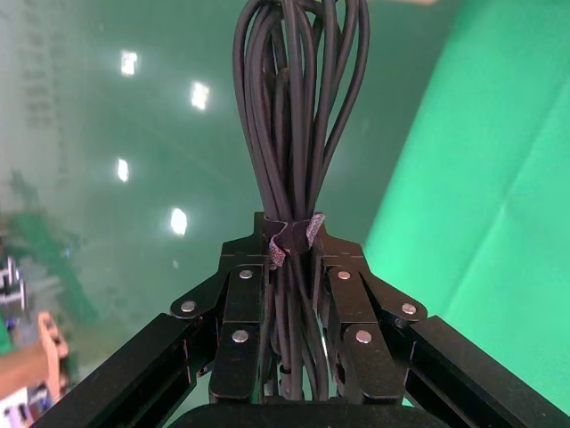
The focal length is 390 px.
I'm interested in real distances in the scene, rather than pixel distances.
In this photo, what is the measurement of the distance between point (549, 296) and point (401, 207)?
0.16 meters

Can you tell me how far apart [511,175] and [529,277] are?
0.320 feet

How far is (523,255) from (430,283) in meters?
0.10

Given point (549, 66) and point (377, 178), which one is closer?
point (549, 66)

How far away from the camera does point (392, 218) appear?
0.45 metres

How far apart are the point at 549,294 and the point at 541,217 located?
7.2 cm

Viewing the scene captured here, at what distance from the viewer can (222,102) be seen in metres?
0.60

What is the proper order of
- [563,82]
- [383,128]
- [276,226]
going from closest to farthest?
1. [276,226]
2. [563,82]
3. [383,128]

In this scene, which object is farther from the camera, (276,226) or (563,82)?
(563,82)

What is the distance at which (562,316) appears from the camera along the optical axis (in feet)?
1.17

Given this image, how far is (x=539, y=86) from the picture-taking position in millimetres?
343

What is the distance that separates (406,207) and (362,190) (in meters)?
0.06

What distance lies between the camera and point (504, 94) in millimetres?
361

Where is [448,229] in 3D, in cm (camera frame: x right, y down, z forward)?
(17.1, 1.7, 41.5)

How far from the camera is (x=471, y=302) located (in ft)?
1.33

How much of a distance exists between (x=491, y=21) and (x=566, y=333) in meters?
0.29

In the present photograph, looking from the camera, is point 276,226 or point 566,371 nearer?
point 276,226

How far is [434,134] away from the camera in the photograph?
0.41 meters

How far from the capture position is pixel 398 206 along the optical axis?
0.45 m

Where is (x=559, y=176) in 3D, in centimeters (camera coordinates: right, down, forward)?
(23.7, -3.2, 34.4)

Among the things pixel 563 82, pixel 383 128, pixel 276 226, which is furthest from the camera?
pixel 383 128

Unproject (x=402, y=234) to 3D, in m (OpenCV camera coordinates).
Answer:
(0.132, 0.023, 0.446)

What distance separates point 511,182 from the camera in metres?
0.37
